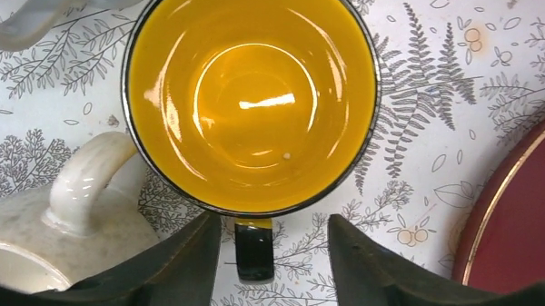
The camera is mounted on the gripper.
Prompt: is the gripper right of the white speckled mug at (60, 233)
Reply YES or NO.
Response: YES

